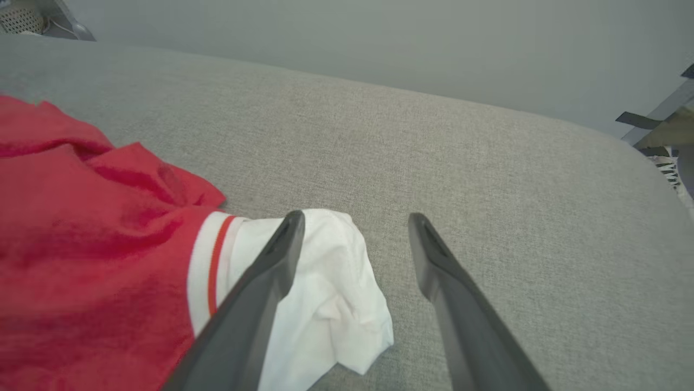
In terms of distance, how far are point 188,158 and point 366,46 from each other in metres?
0.356

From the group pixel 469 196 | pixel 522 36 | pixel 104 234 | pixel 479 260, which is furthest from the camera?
pixel 522 36

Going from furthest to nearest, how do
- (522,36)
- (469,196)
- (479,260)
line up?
1. (522,36)
2. (469,196)
3. (479,260)

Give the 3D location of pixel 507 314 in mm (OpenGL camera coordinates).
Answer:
(99, -74, -160)

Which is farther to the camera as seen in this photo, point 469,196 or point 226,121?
point 226,121

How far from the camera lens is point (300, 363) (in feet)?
0.439

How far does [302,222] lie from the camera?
10.5 centimetres

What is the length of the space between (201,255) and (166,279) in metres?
0.018

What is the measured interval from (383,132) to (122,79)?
0.280m

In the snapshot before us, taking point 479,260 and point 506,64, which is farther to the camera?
point 506,64

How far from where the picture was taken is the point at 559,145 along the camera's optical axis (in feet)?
0.860

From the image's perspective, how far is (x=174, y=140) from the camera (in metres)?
0.223

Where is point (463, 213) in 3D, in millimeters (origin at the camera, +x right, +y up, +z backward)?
(89, -15, -201)

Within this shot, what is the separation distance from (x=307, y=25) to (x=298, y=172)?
0.357 m

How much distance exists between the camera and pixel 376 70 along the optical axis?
47.3 centimetres

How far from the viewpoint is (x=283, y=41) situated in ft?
1.575

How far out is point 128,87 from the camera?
0.264m

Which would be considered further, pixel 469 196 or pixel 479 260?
pixel 469 196

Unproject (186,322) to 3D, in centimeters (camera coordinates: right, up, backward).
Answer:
(-7.5, -6.0, -12.3)

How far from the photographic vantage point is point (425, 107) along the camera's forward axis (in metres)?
0.284

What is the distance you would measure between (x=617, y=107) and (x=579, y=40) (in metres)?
0.144

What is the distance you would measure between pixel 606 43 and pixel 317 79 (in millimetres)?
392

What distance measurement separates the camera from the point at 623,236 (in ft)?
0.663
